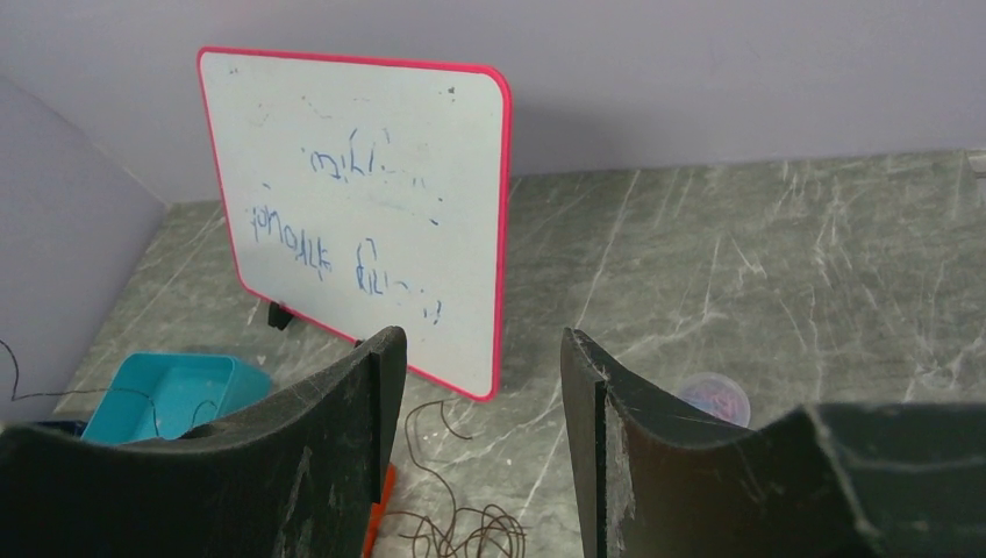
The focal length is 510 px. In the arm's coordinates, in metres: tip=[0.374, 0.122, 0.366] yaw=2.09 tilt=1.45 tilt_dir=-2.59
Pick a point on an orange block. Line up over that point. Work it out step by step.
Orange block: pixel (371, 535)
Spot straight below the gripper: (607, 513)
Error right in the picture ≈ -0.017 m
Error up in the picture ≈ -0.054 m
Picture right, in the arm's axes = (cos(yaw), sin(yaw)) = (cos(2.09), sin(2.09)) = (-0.496, 0.868)
Picture up, in the arm's axes = (-sin(yaw), cos(yaw)) = (-0.868, -0.496)
Move = error right · picture right + error up · picture up = -0.017 · (-0.496, 0.868) + (-0.054) · (-0.868, -0.496) = (0.055, 0.012) m
Goal = tip + move = (0.374, 0.122) + (0.055, 0.012) = (0.429, 0.134) m
Length of the move = √(0.055² + 0.012²) = 0.056 m
Already lined up (within 0.02 m)? 0.056 ≥ 0.02, so no
